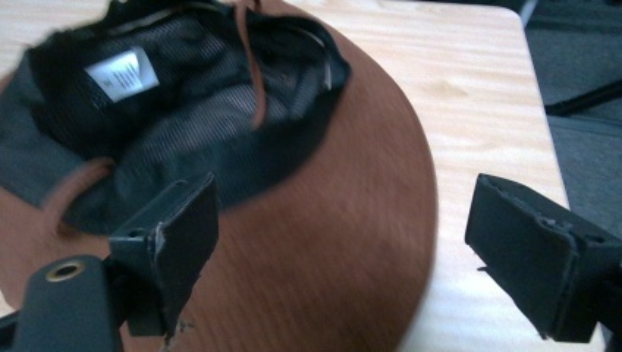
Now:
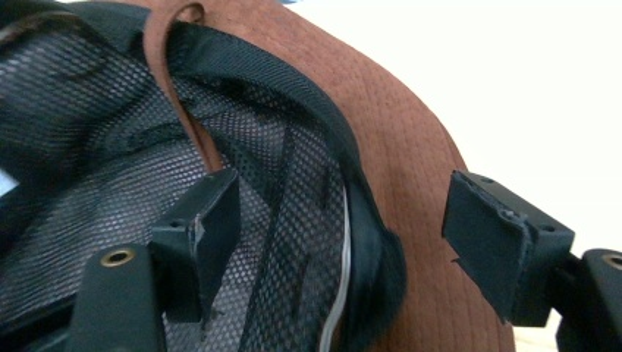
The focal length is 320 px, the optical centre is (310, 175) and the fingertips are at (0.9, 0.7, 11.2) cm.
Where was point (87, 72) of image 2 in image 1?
[196, 40]
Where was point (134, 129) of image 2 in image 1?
[211, 79]
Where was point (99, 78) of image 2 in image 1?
[200, 44]
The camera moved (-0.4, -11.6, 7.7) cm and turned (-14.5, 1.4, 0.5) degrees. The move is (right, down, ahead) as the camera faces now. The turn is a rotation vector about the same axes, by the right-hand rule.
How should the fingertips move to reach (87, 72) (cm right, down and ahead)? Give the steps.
Same point in image 1: (196, 40)
Lens distortion: small
Without the rotation = (196, 40) rotated by (14.5, -1.4, -0.5) degrees = (166, -70)
Shift in y = -70 - 72 = -142 px
Pixels from centre = -70 - 175 = -245 px
Depth = (focal length * move down - pixels from centre * move ahead) / shift = (320 * (-11.6) - (-245) * 7.7) / (-142) = (-3712 - (-1886.5)) / (-142) = -1825.5 / (-142) = 12.9 cm
Right of the camera = (x - centre x) * depth / focal length = (87 - 310) * 12.9 / 320 = -9.0 cm
Down from the camera = (y - centre y) * depth / focal length = (72 - 175) * 12.9 / 320 = -4.2 cm
Offset = (right, down, depth) - fingertips = (-9.0, -4.2, 12.9) - (0.9, 0.7, 11.2) = (-9.9, -4.9, 1.7) cm
Would closing now pinch that exact spot? no
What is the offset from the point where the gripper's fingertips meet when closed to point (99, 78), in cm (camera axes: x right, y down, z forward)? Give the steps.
Same point in image 1: (200, 44)
Lens distortion: small
Without the rotation = (200, 44) rotated by (14.5, -1.4, -0.5) degrees = (171, -65)
Shift in y = -65 - 78 = -143 px
Pixels from centre = -65 - 175 = -240 px
Depth = (focal length * move down - pixels from centre * move ahead) / shift = (320 * (-11.6) - (-240) * 7.7) / (-143) = (-3712 - (-1848)) / (-143) = -1864 / (-143) = 13.0 cm
Right of the camera = (x - centre x) * depth / focal length = (99 - 310) * 13.0 / 320 = -8.6 cm
Down from the camera = (y - centre y) * depth / focal length = (78 - 175) * 13.0 / 320 = -3.9 cm
Offset = (right, down, depth) - fingertips = (-8.6, -3.9, 13.0) - (0.9, 0.7, 11.2) = (-9.5, -4.6, 1.8) cm
Would closing now pinch that exact spot? no
